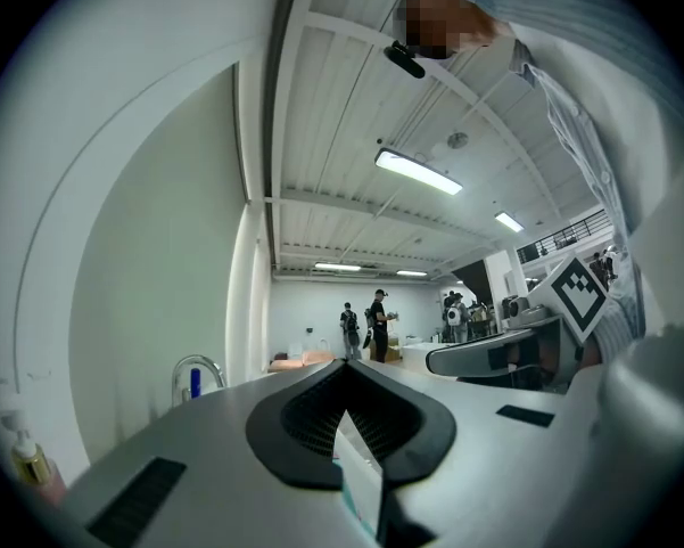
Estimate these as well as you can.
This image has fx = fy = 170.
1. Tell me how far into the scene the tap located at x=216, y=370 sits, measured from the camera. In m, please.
0.35
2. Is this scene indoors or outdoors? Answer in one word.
Indoors
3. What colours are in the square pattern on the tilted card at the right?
Black and white
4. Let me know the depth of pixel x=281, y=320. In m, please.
4.57
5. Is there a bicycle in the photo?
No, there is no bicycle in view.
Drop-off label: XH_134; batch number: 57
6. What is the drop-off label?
The drop-off label is XH_134.
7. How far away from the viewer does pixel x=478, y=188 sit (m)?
2.19
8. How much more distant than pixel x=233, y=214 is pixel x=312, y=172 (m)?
0.50
